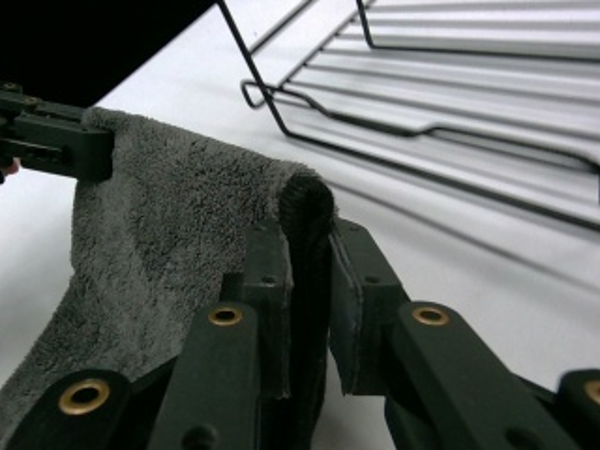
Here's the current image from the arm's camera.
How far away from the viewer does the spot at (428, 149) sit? 23.8 cm.
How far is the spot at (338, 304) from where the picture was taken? 8.8 cm.
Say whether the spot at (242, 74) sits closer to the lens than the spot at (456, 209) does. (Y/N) N.
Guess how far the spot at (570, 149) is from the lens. 20.5 cm.
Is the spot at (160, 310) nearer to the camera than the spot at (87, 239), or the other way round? The spot at (160, 310).
